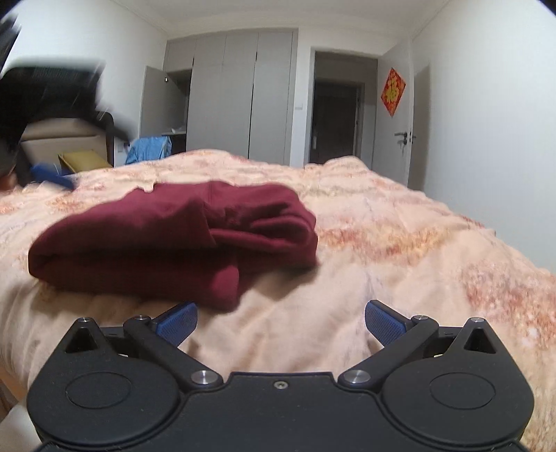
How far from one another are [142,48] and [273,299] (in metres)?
3.47

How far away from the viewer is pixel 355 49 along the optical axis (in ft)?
7.98

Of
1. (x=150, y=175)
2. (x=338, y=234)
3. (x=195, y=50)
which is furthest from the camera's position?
(x=195, y=50)

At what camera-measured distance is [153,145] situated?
253.6 centimetres

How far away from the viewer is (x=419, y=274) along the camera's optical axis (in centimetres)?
22.9

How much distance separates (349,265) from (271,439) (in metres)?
0.22

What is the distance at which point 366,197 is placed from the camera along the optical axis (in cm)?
54.4

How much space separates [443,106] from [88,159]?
10.058ft

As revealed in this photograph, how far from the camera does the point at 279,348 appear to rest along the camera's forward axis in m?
0.15

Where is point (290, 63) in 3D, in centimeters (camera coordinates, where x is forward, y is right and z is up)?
(258.2, 11.7, 207.5)

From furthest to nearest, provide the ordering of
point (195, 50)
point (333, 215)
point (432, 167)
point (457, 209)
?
point (195, 50)
point (432, 167)
point (457, 209)
point (333, 215)

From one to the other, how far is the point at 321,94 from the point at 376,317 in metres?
4.62

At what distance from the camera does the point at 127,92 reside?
2.20 metres

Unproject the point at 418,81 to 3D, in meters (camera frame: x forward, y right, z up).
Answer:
(2.260, 1.572, 1.785)

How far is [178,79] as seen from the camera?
9.729 ft

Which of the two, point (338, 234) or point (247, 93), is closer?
point (338, 234)

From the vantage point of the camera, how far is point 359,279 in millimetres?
221

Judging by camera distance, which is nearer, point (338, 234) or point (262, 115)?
point (338, 234)

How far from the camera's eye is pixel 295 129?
9.318 feet

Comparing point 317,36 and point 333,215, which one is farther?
point 317,36

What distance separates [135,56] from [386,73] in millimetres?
2881

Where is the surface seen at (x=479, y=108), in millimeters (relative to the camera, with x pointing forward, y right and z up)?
(1341, 1489, 980)

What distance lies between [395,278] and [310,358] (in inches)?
5.22
